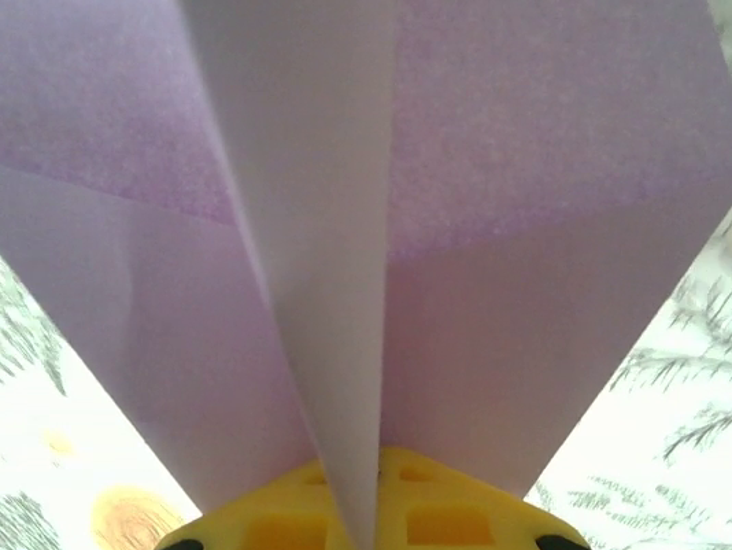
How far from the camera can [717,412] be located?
0.138 metres

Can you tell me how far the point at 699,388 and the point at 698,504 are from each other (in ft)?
0.113

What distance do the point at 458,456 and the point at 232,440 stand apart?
0.037 meters

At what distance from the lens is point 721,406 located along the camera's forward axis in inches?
5.42

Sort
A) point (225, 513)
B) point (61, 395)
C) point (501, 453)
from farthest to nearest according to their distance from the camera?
point (61, 395), point (501, 453), point (225, 513)

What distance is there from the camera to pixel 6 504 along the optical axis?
7.57 inches

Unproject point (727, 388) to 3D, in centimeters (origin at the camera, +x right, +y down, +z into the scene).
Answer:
(9.2, 2.9, 13.6)

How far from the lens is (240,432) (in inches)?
3.27

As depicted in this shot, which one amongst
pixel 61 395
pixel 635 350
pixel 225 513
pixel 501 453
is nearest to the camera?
pixel 225 513

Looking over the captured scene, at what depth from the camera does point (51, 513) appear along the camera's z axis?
0.189 meters

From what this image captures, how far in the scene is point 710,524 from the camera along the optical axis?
14.7 centimetres

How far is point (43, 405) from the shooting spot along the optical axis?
177 mm

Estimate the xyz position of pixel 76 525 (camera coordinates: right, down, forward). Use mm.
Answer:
(-104, 90, 189)

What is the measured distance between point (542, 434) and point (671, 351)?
0.067m

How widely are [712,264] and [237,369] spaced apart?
11.5 cm

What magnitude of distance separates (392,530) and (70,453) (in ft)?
0.519

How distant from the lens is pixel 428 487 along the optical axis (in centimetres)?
7.5

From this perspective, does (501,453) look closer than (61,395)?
Yes

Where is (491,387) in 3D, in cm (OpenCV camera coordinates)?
(1.9, 1.7, 8.3)

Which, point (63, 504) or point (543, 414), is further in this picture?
point (63, 504)

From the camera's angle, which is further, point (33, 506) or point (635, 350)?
point (33, 506)

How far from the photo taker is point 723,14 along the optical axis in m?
0.115
